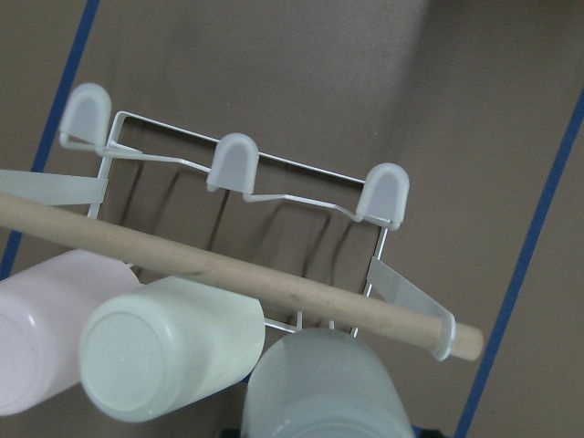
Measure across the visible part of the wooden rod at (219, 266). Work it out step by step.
Physical size ~ 1.2 cm
Opposite edges: (214, 286), (222, 256)
Apparent size = sqrt((222 - 214)**2 + (286 - 256)**2) = 31 px
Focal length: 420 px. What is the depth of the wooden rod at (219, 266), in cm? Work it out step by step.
Depth = focal length * physical size / apparent size = 420 * 1.2 / 31 = 16.3 cm
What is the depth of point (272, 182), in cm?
34.2
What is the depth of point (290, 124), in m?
0.341
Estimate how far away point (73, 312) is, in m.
0.202
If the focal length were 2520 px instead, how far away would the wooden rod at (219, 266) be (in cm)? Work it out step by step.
Depth = focal length * physical size / apparent size = 2520 * 1.2 / 31 = 97.5 cm
